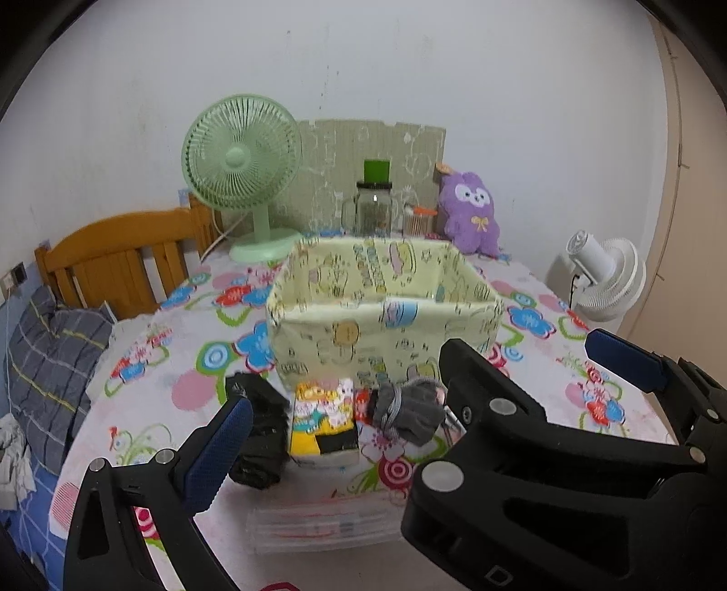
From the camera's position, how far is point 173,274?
647 millimetres

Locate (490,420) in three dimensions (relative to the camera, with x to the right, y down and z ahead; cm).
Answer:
(3.0, 2.5, 6.0)

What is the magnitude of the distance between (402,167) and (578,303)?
64.0 cm

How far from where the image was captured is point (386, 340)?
0.723ft

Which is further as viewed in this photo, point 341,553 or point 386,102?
point 386,102

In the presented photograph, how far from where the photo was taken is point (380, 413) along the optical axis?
8.18 inches

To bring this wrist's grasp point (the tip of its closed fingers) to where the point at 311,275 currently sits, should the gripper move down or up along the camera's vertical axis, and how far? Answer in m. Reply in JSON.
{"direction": "up", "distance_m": 0.088}

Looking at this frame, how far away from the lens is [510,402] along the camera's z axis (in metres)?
0.065

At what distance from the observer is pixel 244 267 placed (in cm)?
48.8

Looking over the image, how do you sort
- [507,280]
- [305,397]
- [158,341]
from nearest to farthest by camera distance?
[305,397] → [158,341] → [507,280]

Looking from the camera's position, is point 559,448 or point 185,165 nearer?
point 559,448

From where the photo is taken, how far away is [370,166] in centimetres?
48.2

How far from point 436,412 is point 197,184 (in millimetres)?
495

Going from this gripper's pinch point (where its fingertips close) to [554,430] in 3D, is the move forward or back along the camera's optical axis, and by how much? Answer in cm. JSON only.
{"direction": "back", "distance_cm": 7.8}

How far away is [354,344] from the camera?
0.216 meters

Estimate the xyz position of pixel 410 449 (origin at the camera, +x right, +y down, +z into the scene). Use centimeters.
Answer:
(3.6, 10.7, 20.9)

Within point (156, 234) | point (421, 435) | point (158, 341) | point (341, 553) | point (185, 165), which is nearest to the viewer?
point (341, 553)

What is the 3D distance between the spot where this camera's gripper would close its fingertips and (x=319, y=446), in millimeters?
86

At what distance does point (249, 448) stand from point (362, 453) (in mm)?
89

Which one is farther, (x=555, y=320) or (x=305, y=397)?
(x=555, y=320)

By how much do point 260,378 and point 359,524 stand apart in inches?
5.53

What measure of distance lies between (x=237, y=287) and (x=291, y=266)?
0.201 m

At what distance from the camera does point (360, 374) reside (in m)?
0.238

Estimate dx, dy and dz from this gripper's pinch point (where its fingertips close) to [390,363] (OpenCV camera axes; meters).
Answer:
(0.020, 0.004, 0.106)

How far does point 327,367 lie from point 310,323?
0.150 ft

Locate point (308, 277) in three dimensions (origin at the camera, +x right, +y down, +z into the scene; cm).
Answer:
(-7.1, -5.0, 33.8)

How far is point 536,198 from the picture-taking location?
2.146ft
